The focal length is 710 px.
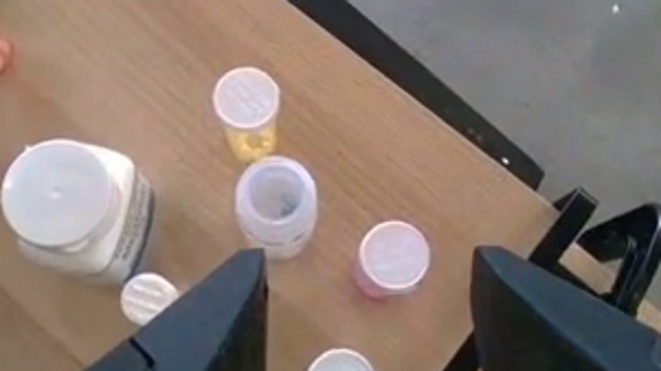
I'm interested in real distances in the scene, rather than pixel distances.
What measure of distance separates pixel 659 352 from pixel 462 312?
0.262 m

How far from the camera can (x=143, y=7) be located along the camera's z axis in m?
0.362

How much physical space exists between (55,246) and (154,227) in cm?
8.8

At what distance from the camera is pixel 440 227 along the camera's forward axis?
13.38 inches

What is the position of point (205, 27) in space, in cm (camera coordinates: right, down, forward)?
(-6.4, -8.1, 36.1)

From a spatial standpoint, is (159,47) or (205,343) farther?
(159,47)

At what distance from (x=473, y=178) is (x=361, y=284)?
77mm

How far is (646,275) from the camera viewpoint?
1.455 feet

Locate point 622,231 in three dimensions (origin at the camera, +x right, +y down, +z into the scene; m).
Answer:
(0.196, 0.030, 0.483)

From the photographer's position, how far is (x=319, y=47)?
361 millimetres

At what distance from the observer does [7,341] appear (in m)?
0.460

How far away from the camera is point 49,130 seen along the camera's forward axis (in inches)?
13.56

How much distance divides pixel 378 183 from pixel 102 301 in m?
0.140

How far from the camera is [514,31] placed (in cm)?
149.4

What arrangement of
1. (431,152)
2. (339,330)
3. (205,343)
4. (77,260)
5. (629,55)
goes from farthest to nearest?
(629,55) → (431,152) → (339,330) → (77,260) → (205,343)

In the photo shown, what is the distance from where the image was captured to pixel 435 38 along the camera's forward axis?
1.480 meters

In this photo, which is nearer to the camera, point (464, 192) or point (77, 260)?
point (77, 260)
